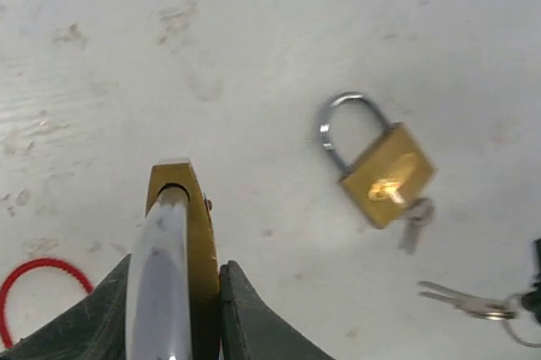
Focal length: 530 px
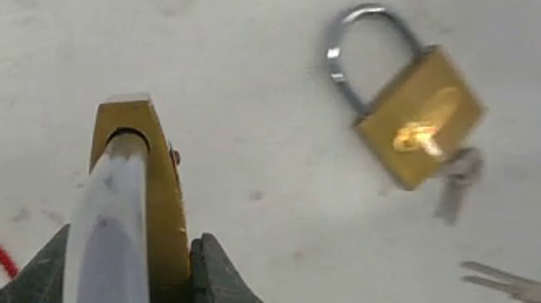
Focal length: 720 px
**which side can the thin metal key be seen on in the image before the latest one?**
right

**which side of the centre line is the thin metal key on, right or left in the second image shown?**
right

